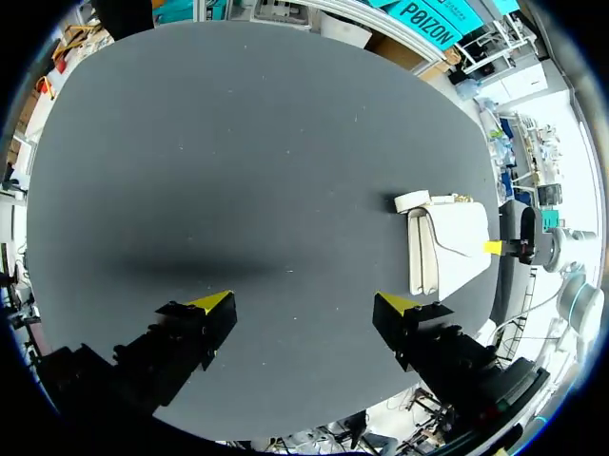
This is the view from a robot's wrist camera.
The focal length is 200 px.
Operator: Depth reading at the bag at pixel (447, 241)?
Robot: 8.9 inches
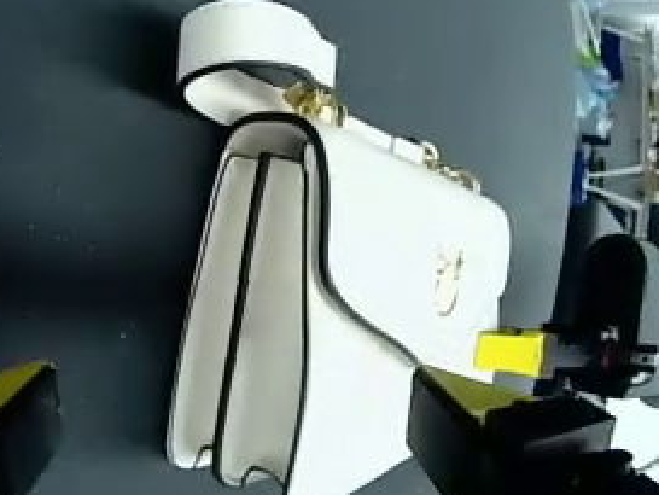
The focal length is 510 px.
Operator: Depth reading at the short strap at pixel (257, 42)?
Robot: 5.2 inches
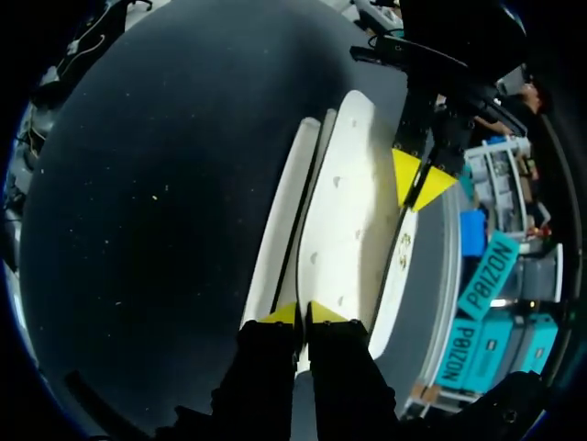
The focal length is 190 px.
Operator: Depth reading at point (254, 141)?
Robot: 5.6 inches
